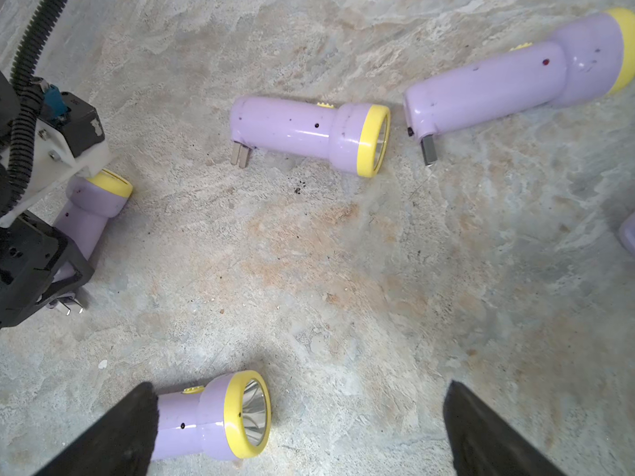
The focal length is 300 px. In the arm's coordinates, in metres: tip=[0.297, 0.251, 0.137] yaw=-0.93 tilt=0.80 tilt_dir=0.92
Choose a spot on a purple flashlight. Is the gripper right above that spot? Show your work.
Purple flashlight: at (215, 418)
Spot straight below the gripper: (345, 355)
Offset right in the picture ≈ -0.075 m
Offset up in the picture ≈ -0.032 m
Picture right, in the arm's axes = (cos(yaw), sin(yaw)) = (cos(-0.93), sin(-0.93)) = (0.598, -0.802)
Picture up, in the arm's axes = (-sin(yaw), cos(yaw)) = (0.802, 0.598)
Move = offset right × picture right + offset up × picture up = -0.075 × (0.598, -0.802) + (-0.032) × (0.802, 0.598) = (-0.071, 0.041) m
Goal = tip + move = (0.297, 0.251) + (-0.071, 0.041) = (0.226, 0.292) m
Length of the move = √((-0.071)² + 0.041²) = 0.082 m
Lined up (within 0.02 m)? 0.082 ≥ 0.02, so no
